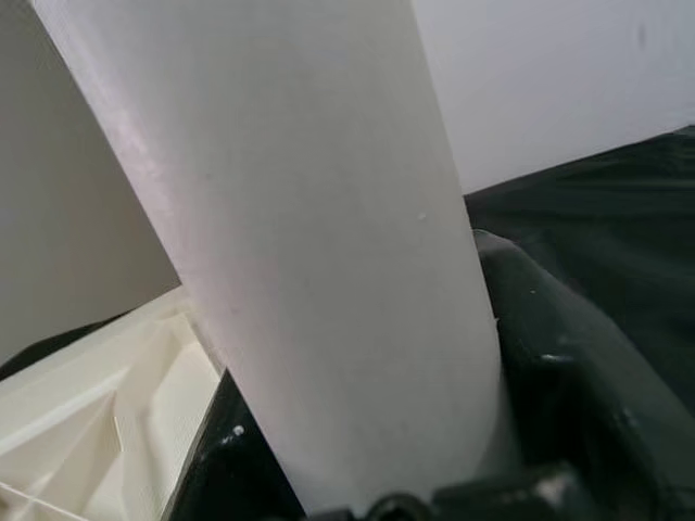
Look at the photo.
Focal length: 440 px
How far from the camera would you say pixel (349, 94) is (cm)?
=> 6.1 cm
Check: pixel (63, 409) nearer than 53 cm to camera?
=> Yes
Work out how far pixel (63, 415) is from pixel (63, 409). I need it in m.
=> 0.006 m
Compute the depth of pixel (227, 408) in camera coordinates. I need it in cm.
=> 6.0 cm
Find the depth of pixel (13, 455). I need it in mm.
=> 265 mm
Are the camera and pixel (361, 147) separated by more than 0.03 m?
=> Yes
